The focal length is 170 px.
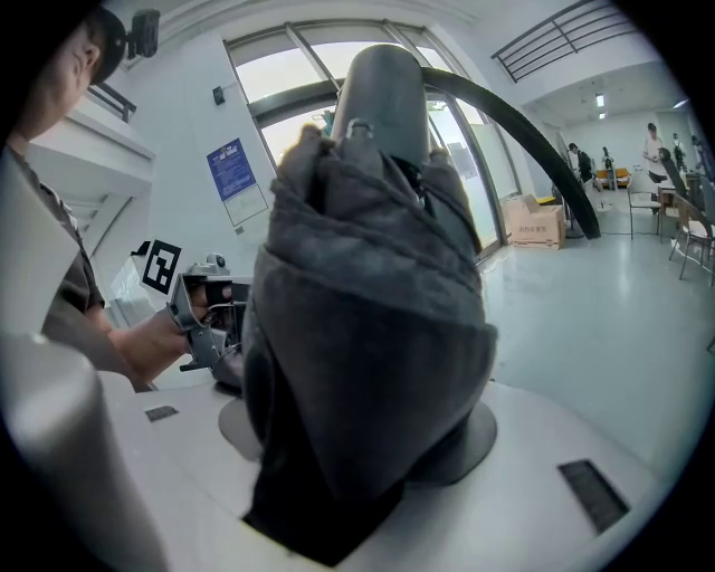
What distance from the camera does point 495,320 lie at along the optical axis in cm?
121.2

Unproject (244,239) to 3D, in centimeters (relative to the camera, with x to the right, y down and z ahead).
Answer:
(-85.9, -32.8, 110.8)

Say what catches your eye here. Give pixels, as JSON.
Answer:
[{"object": "umbrella", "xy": [368, 313]}]

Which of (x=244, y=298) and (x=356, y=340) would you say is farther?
(x=244, y=298)

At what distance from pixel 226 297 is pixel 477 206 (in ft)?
9.394

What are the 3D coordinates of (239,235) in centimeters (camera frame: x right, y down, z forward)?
(-89.4, -36.2, 109.3)

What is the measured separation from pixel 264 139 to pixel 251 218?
0.671m

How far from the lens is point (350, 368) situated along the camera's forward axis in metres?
0.064

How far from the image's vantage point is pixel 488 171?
6.247 ft

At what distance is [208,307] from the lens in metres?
0.160

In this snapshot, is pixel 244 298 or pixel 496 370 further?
pixel 496 370

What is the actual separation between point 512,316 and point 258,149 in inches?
98.05

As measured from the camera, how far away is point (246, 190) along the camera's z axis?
1.041 meters

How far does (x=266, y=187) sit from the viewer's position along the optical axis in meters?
1.077

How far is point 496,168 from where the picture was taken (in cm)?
195.7

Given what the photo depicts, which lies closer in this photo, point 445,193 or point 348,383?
point 348,383

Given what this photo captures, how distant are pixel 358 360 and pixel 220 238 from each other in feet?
4.903

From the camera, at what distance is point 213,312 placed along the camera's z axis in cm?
16.6
